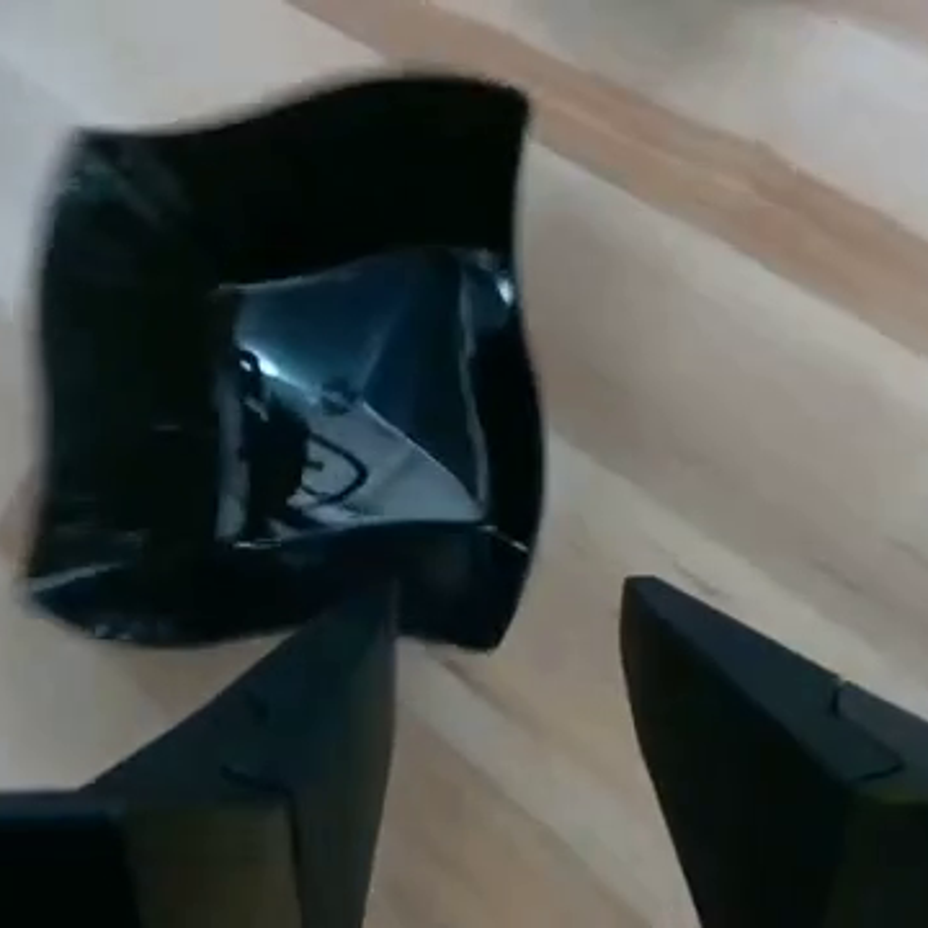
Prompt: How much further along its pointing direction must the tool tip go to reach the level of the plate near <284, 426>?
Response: 53 millimetres.

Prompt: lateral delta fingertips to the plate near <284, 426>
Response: Just about 40 millimetres left.

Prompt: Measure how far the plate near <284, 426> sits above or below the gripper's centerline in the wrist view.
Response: Shift 8 millimetres up to line up.

